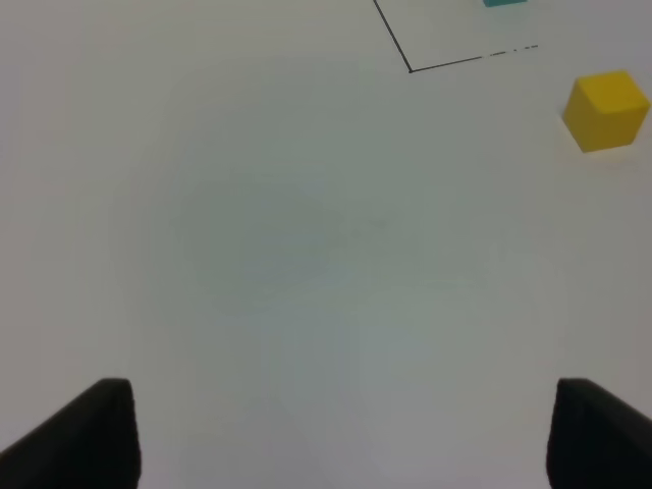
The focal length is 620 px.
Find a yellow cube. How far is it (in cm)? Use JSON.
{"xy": [607, 107], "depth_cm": 44.0}
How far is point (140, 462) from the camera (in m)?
0.094
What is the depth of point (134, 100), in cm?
50.6
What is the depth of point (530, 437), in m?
0.106
